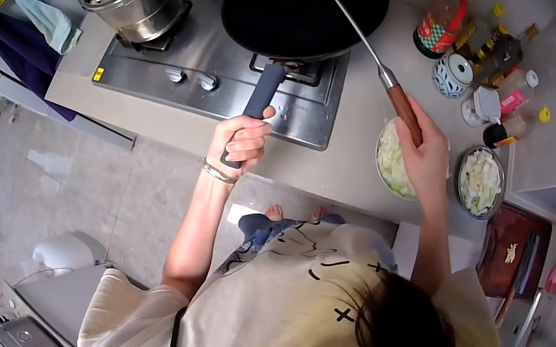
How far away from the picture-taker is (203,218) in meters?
0.379

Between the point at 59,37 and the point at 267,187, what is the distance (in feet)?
4.090

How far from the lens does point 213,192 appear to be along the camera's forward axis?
14.82 inches

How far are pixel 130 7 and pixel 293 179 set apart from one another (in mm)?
602

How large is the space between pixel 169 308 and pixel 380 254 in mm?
403

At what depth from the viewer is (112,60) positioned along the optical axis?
0.644m

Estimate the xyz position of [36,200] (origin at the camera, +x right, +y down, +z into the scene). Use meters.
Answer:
(-1.851, 0.260, 1.419)

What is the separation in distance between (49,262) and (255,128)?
4.831 feet

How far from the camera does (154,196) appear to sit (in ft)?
4.743

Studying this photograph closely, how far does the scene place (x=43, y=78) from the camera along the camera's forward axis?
611mm

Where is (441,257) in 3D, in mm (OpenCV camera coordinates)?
(231, 121, 308)

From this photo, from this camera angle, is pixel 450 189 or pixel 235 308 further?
pixel 450 189

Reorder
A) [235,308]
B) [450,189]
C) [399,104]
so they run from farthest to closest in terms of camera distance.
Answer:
[450,189] → [399,104] → [235,308]

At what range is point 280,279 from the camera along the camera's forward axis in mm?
263

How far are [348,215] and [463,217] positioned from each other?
826mm

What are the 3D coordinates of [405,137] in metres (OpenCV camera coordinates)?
(0.164, -0.043, 0.310)

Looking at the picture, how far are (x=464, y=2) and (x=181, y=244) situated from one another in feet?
2.500

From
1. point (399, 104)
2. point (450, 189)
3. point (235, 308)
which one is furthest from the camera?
point (450, 189)

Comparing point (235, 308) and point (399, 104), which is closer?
point (235, 308)

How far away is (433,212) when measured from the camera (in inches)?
11.87

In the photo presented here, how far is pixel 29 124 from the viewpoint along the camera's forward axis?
159.5 cm

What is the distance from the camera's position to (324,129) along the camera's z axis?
0.594 meters
